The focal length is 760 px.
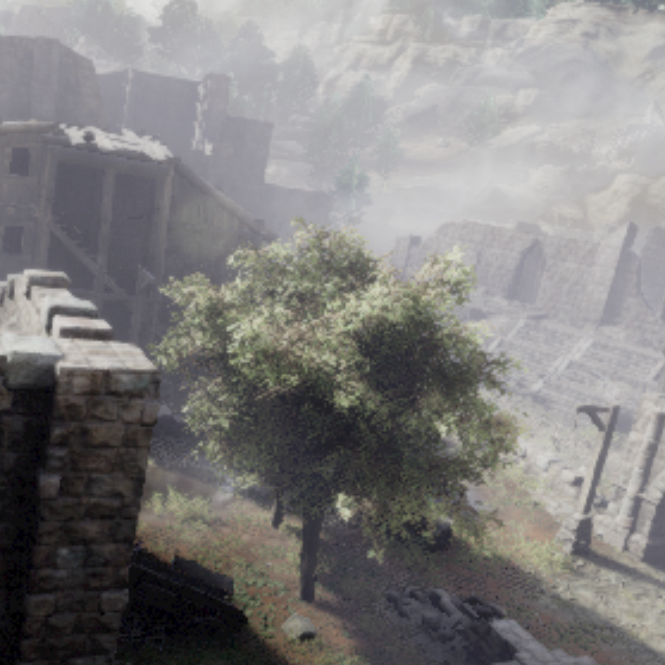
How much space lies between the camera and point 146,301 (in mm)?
29283

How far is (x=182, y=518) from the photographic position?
2015cm

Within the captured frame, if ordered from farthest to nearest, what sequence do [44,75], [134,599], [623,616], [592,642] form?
[44,75] > [623,616] > [592,642] > [134,599]

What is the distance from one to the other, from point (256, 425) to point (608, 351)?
1246 inches

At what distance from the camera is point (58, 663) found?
953 centimetres

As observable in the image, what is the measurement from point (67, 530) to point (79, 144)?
19.8 m

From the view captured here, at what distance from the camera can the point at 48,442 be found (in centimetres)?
875

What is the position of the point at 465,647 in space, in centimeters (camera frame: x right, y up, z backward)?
(273, -684, -1723)

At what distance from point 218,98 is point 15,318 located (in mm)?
35193

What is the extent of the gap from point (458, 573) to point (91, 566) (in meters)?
14.4

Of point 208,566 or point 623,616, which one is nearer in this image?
point 208,566

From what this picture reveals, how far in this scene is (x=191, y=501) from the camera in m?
20.5

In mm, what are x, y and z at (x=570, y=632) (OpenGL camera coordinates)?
(5672, -7461, -20138)

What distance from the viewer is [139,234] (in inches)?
1213

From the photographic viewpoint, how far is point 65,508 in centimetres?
905

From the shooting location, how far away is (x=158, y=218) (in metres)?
28.9

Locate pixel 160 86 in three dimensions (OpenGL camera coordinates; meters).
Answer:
(-11.68, 16.35, -49.80)

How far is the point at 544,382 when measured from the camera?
4122 cm

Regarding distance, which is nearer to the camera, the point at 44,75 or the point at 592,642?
the point at 592,642

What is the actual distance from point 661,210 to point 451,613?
7353 centimetres

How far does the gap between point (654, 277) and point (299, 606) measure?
51423 mm

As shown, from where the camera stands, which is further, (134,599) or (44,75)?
(44,75)

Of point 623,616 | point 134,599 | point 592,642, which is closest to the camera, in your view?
point 134,599
